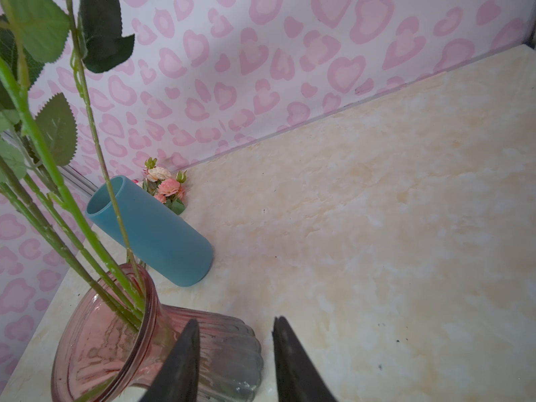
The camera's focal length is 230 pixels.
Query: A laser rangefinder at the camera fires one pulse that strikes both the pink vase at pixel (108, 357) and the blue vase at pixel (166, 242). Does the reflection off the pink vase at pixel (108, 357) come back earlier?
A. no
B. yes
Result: B
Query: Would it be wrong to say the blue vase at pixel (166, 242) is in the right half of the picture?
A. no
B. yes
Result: B
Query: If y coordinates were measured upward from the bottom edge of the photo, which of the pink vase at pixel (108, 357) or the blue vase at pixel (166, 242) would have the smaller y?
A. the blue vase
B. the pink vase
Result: B
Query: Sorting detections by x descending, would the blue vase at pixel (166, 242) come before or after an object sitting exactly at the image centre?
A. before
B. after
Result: B
